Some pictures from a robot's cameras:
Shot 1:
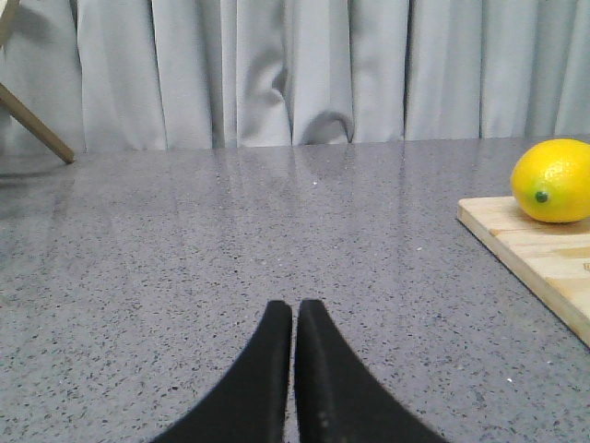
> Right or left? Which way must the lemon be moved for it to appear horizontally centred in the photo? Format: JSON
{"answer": "left"}
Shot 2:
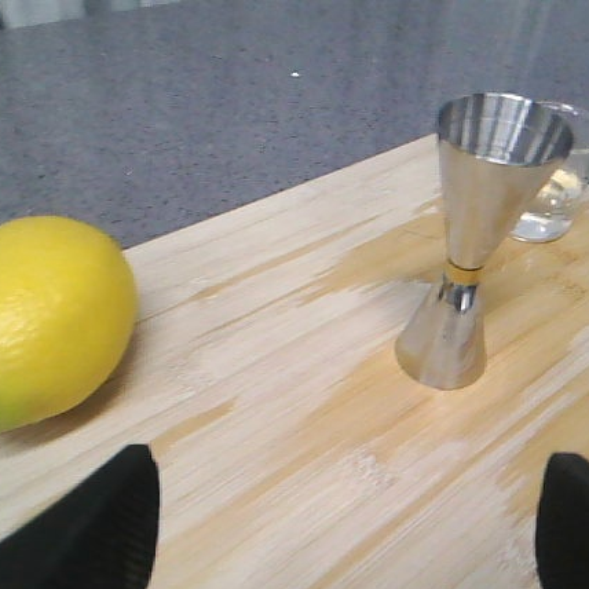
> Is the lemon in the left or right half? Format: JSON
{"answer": "left"}
